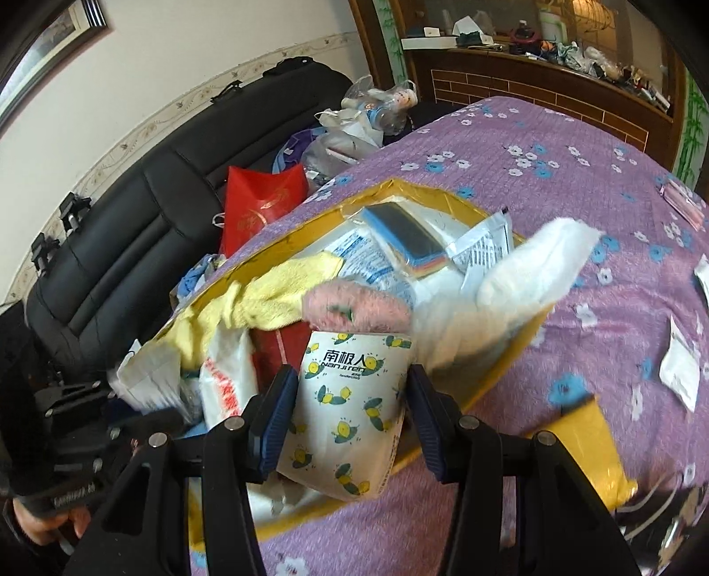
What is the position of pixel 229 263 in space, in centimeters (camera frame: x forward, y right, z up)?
(27.6, -13.3, 4.0)

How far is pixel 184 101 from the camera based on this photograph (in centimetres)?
76.3

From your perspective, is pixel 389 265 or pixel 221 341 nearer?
pixel 221 341

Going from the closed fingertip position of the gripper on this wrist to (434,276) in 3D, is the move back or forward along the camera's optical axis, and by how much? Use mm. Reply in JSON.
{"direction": "forward", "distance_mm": 75}

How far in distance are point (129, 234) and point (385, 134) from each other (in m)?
1.028

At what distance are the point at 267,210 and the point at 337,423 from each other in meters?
0.638

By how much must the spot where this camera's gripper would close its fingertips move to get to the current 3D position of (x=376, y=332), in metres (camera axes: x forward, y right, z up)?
(0.005, 0.011, 0.021)

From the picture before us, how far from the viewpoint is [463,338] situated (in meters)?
0.131

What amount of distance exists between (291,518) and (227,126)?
3.729ft

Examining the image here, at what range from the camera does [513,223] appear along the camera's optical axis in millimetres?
218

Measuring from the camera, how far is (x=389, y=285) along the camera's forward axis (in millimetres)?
181

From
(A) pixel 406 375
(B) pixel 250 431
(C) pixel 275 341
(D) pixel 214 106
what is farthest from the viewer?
(D) pixel 214 106

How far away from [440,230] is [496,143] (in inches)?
9.35

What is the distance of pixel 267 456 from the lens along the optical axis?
0.068m

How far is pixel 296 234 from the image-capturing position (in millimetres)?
228

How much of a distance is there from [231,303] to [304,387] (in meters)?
0.101

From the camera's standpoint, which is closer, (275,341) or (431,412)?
(431,412)

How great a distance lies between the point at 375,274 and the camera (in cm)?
18.2

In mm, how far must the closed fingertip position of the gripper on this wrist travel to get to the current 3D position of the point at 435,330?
48

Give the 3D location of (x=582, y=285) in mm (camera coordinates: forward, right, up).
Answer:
(162, 187, 12)

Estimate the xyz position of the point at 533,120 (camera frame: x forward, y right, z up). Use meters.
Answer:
(0.335, 0.336, 0.331)

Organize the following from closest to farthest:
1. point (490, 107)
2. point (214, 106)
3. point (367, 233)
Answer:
point (367, 233) < point (490, 107) < point (214, 106)

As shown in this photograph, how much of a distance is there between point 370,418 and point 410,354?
32mm

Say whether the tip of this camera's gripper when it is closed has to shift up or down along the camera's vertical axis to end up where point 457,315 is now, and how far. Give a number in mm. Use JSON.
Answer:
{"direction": "up", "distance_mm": 28}

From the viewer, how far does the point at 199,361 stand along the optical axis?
0.170 m

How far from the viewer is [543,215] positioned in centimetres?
21.7

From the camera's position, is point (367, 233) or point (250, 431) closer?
point (250, 431)
